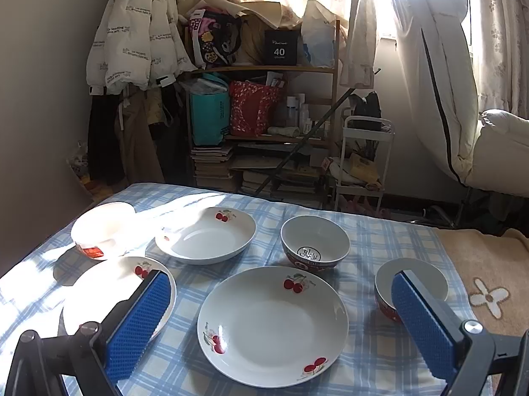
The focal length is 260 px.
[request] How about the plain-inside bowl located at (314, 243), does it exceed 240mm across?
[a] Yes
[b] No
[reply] [b] No
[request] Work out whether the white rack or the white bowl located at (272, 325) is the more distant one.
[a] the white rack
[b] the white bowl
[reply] [a] the white rack
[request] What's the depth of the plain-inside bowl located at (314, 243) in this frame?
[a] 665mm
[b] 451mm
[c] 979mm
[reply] [b] 451mm
